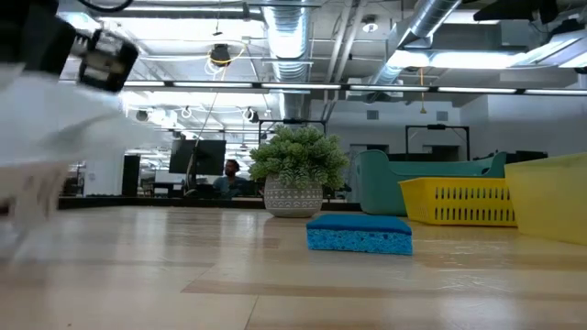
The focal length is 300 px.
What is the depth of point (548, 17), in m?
0.452
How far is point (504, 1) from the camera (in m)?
0.460
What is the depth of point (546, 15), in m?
0.445
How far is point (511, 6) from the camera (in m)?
0.454
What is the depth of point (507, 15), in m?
0.457
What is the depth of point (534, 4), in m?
0.443
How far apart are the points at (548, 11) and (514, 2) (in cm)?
4.8
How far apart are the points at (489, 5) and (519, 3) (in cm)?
4.0
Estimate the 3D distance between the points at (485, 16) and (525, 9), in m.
0.050
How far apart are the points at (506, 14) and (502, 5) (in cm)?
1.8
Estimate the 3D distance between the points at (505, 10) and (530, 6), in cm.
3.0
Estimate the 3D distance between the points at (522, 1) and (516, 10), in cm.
1.4
